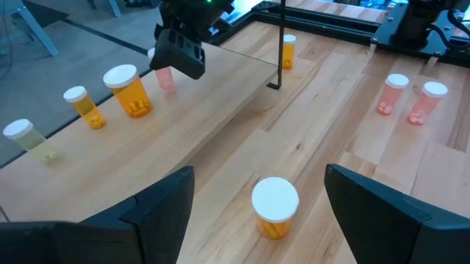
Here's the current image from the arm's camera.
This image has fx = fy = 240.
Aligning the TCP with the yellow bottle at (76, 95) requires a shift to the left.
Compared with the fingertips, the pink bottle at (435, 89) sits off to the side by 252 millimetres right.
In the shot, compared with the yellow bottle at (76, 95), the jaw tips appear lower.
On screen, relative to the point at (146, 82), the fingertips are lower.
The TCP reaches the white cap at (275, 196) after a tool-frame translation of 26 millimetres right, 80 millimetres down and 99 millimetres forward.
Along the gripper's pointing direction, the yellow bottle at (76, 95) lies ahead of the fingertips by 206 millimetres.
